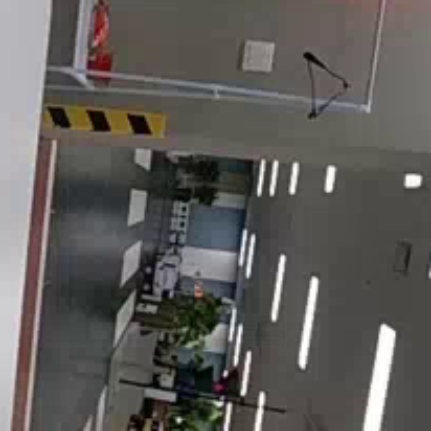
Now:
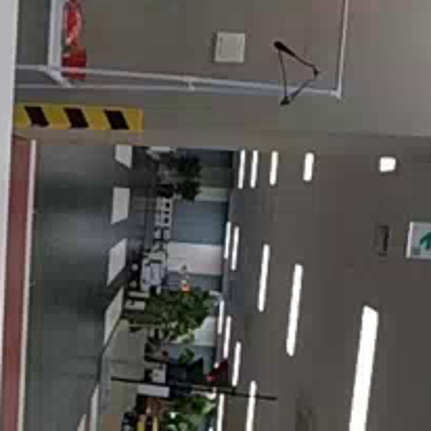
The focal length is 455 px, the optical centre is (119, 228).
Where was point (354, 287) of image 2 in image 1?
[372, 304]
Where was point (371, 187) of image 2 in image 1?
[394, 203]
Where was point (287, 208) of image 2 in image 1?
[306, 218]
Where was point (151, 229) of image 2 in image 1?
[167, 232]
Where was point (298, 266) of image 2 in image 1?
[314, 279]
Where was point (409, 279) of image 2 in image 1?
[430, 300]
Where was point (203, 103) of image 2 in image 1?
[228, 112]
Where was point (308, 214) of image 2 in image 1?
[327, 226]
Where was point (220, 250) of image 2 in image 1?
[235, 256]
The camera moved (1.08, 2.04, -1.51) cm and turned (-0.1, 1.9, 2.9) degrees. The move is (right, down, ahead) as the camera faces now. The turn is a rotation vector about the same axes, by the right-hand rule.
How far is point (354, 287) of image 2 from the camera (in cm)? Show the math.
Match in image 1: (372, 304)
Lens distortion: small
Corrected for the turn = (372, 304) rotated by (0.1, -1.9, -2.9) degrees = (356, 290)
Parallax in y = 290 - 287 = 3 px, too small to triangulate
Estimated depth ≈ 432.7 cm
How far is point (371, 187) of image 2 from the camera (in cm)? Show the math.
Match in image 1: (394, 203)
Lens distortion: small
Corrected for the turn = (394, 203) rotated by (0.1, -1.9, -2.9) degrees = (372, 189)
Parallax in y = 189 - 187 = 2 px, too small to triangulate
Estimated depth ≈ 414.0 cm
